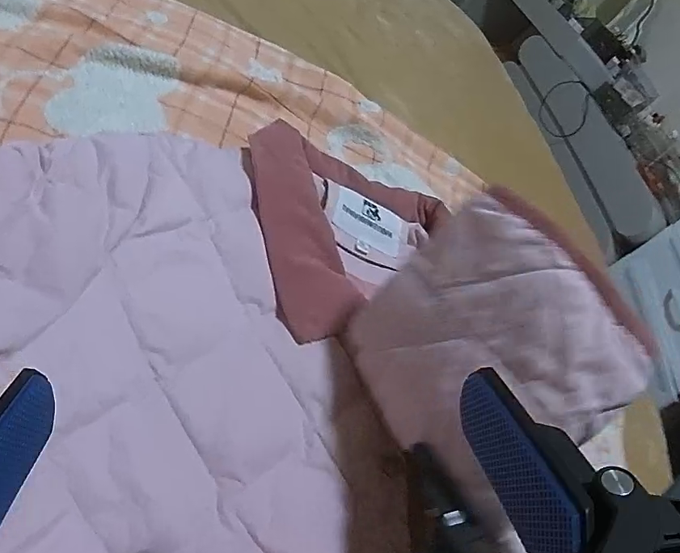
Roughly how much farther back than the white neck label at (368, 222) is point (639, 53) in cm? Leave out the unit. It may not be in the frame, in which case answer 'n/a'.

152.9

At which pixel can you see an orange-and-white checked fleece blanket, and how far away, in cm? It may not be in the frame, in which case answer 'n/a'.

(61, 48), 32.6 centimetres

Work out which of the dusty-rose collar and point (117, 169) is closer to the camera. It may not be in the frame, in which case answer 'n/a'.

point (117, 169)

